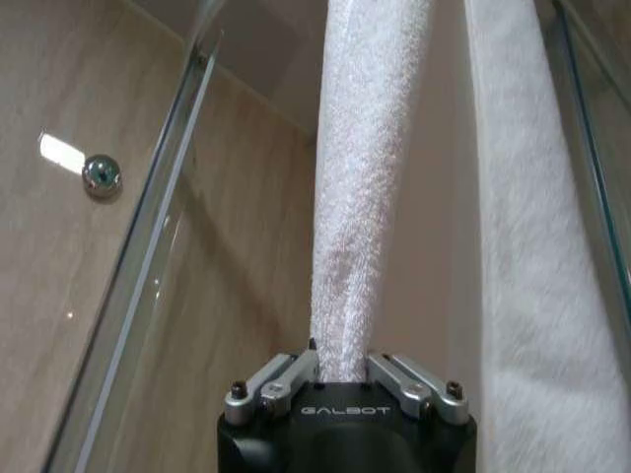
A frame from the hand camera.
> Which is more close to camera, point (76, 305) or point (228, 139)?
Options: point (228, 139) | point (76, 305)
point (76, 305)
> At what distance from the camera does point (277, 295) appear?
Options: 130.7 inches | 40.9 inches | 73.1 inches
40.9 inches
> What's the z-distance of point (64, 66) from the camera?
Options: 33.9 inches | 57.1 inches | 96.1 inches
33.9 inches
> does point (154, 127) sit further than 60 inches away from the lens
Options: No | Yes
No
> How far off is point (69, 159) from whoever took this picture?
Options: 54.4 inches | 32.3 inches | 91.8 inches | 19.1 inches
32.3 inches
